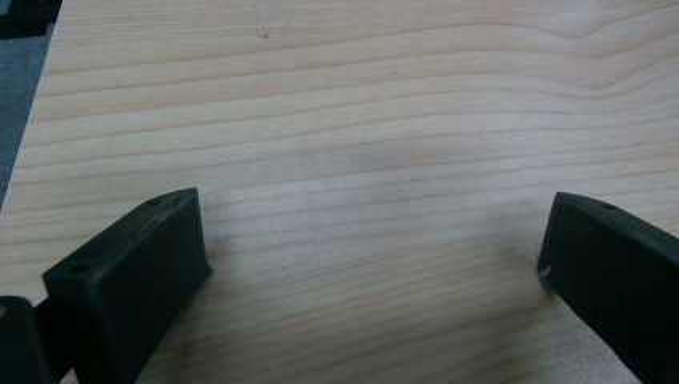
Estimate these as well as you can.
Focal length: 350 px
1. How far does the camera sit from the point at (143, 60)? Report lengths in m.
That's 0.125 m.
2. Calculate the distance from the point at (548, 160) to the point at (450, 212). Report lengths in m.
It's about 0.038 m.
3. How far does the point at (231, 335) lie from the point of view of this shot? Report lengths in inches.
I'd say 3.4 in.
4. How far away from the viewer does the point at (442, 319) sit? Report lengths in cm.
That's 8.9 cm.
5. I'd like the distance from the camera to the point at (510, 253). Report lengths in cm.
I'd estimate 9.6 cm.
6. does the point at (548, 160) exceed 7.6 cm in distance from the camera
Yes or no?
yes
